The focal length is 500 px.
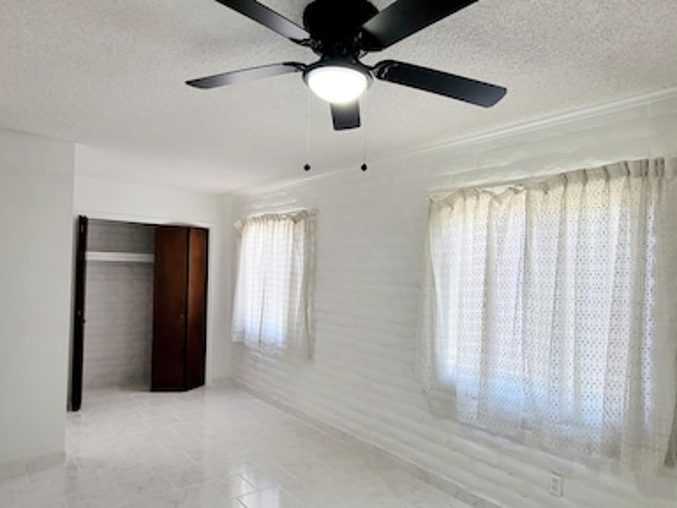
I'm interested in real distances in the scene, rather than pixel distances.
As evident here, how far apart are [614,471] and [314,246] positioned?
9.38ft

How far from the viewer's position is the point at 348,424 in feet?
13.5

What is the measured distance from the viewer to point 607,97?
2.45m

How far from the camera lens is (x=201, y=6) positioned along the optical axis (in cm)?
168

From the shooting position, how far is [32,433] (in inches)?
133

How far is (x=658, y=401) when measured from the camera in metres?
2.24

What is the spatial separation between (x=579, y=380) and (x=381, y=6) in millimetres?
2024

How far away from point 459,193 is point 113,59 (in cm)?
210

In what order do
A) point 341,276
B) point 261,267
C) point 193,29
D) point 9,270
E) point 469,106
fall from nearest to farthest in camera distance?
point 193,29 → point 469,106 → point 9,270 → point 341,276 → point 261,267

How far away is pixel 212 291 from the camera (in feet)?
19.4

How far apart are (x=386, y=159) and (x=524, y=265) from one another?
4.79ft

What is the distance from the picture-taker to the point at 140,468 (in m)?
3.45

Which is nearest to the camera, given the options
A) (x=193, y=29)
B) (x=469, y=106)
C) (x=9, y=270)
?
(x=193, y=29)

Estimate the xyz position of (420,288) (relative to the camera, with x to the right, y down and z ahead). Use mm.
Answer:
(569, 239, 3464)

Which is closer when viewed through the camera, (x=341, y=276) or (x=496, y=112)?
(x=496, y=112)

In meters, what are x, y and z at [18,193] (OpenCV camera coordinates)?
(-2.16, -0.41, 3.32)

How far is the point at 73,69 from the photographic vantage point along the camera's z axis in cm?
222

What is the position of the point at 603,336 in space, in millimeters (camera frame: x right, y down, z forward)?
(1317, 407, 2488)

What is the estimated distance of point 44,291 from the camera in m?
3.42

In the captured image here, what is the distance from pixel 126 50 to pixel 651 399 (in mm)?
2752

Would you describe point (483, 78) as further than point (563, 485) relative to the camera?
No

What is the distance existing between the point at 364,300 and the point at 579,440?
6.16 ft
